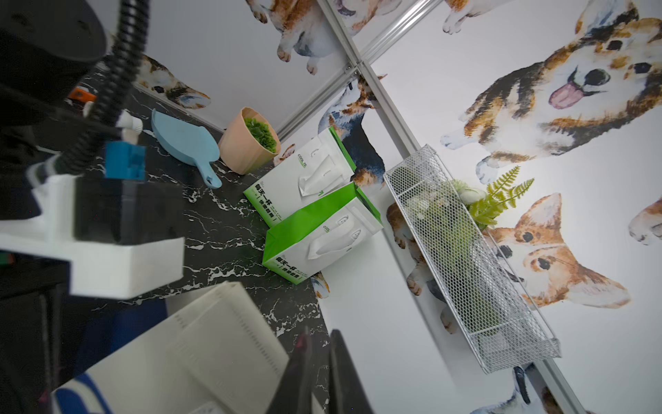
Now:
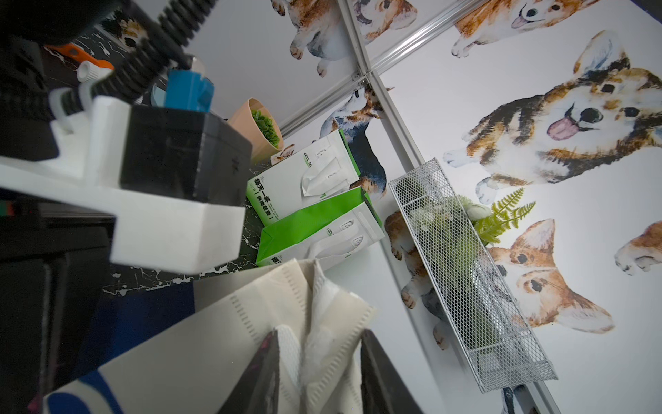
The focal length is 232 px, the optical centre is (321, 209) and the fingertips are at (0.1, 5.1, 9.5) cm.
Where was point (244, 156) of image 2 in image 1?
[172, 199]
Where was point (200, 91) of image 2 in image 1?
[130, 155]
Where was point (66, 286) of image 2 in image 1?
[60, 309]
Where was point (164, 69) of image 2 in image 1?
[102, 142]
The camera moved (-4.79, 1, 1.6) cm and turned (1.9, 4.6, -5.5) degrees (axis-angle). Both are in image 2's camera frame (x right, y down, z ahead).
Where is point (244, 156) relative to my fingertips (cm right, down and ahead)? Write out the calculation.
Same point in image 1: (172, 199)
Lens distortion: small
With the camera's turn undone = (172, 199) rotated by (-1.9, -4.6, 5.5) degrees = (146, 190)
Parallax in x = 146 - 244 = -98 px
Pixels from centre = 146 - 321 = -175 px
Depth = (focal length * move right - pixels from centre * move ahead) / parallax = (232 * (-4.79) - (-175) * 1.6) / (-98) = (-1111.28 - (-280)) / (-98) = -831.28 / (-98) = 8.5 cm
Right of the camera = (x - centre x) * depth / focal length = (244 - 321) * 8.5 / 232 = -2.8 cm
Down from the camera = (y - centre y) * depth / focal length = (156 - 209) * 8.5 / 232 = -1.9 cm
From the fingertips = (right, down, depth) - fingertips = (-2.8, -1.9, 8.5) - (0.1, 5.1, 9.5) = (-2.9, -7.0, -1.0) cm
Between the fingers? no
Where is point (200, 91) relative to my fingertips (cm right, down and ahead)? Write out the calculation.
Same point in image 1: (130, 155)
Lens distortion: small
With the camera's turn undone = (130, 155) rotated by (-1.9, -4.6, 5.5) degrees = (105, 139)
Parallax in x = 105 - 200 = -95 px
Pixels from centre = 105 - 321 = -216 px
Depth = (focal length * move right - pixels from centre * move ahead) / parallax = (232 * (-4.79) - (-216) * 1.6) / (-95) = (-1111.28 - (-345.6)) / (-95) = -765.68 / (-95) = 8.1 cm
Right of the camera ≈ -4.2 cm
Down from the camera ≈ -3.8 cm
From the fingertips = (right, down, depth) - fingertips = (-4.2, -3.8, 8.1) - (0.1, 5.1, 9.5) = (-4.3, -8.9, -1.4) cm
Between the fingers? no
